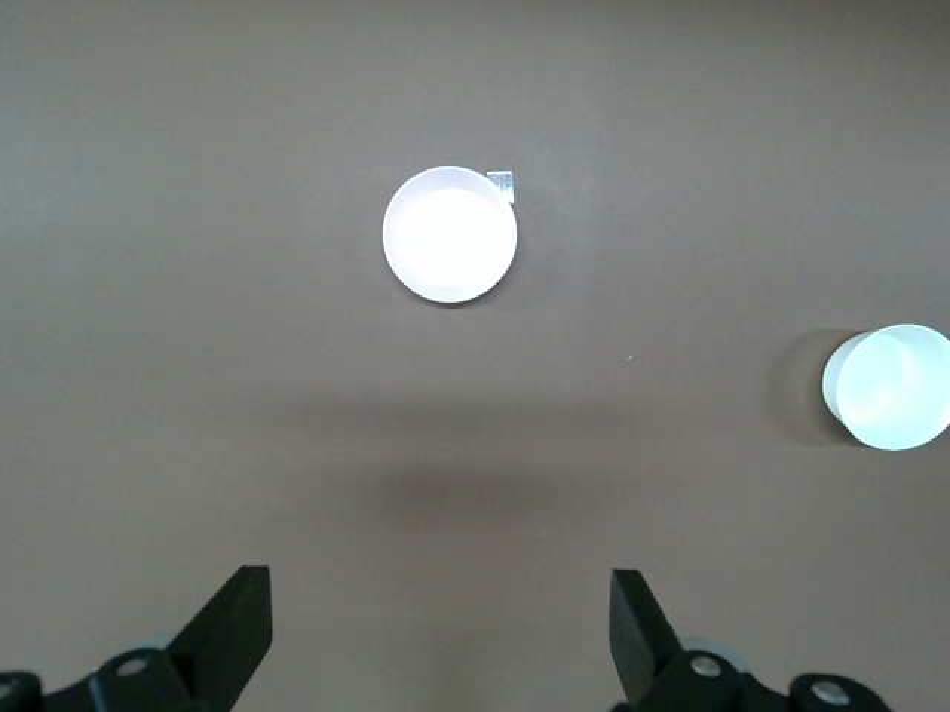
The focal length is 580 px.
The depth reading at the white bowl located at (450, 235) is 55 cm.
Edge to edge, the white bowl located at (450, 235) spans 12 cm.
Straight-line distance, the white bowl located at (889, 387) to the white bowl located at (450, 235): 46 cm.
